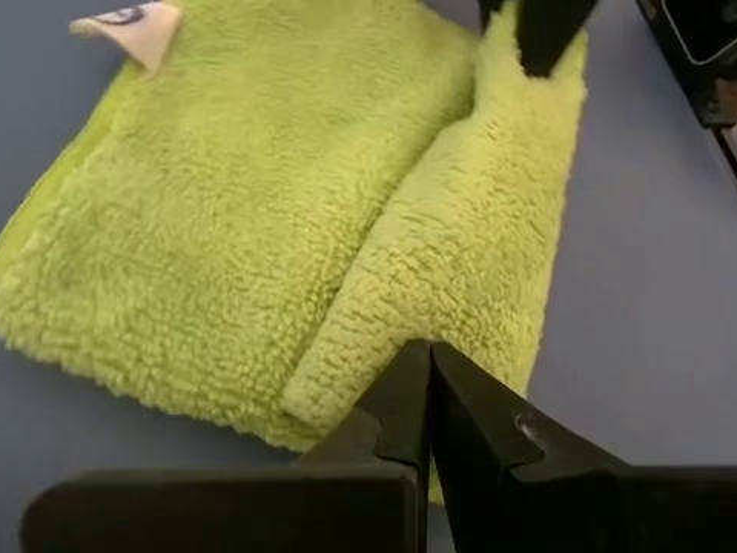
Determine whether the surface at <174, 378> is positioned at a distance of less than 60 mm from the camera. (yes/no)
no
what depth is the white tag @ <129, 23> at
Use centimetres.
Depth: 13.6 cm.
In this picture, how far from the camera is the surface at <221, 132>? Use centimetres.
I'd estimate 13.9 cm.
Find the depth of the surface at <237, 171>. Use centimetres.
Roughly 13.6 cm from the viewpoint.
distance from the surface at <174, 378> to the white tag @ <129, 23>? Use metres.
~0.097 m
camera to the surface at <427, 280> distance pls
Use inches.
I'd say 4.6 in.
